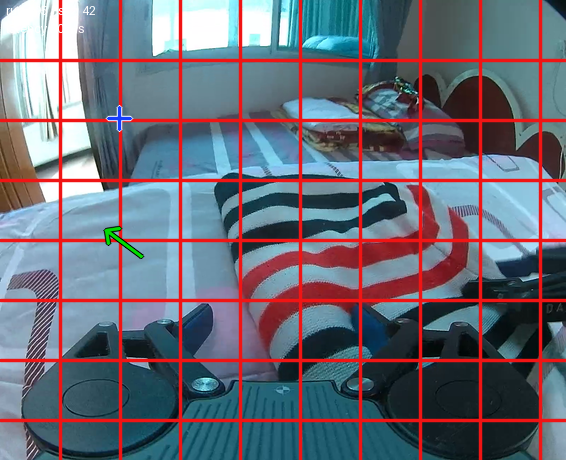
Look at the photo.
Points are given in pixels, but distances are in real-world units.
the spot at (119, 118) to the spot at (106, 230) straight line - 145.8 cm.
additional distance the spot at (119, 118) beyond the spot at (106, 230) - 97.5 cm.
